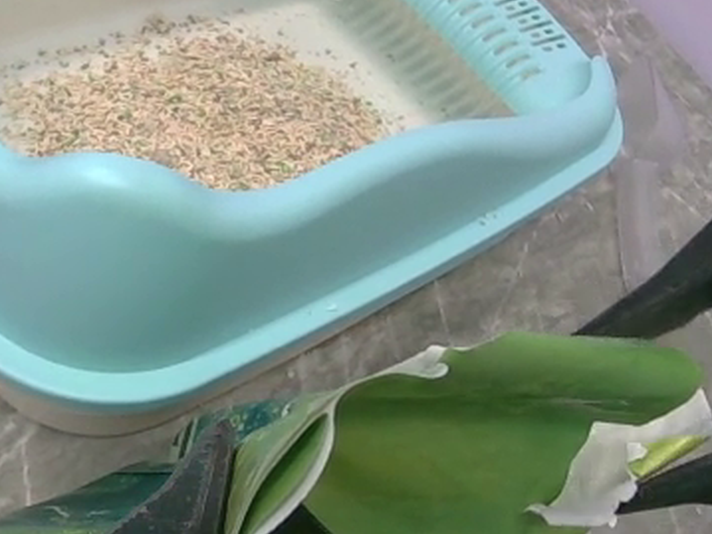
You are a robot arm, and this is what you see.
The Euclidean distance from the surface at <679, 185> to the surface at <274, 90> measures 36.6 centimetres.
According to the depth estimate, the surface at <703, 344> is 59.5 centimetres from the camera.
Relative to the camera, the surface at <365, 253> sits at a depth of 36.8 centimetres.
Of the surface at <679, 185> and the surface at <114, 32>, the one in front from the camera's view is the surface at <114, 32>.
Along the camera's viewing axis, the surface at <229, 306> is 31.5 centimetres out.
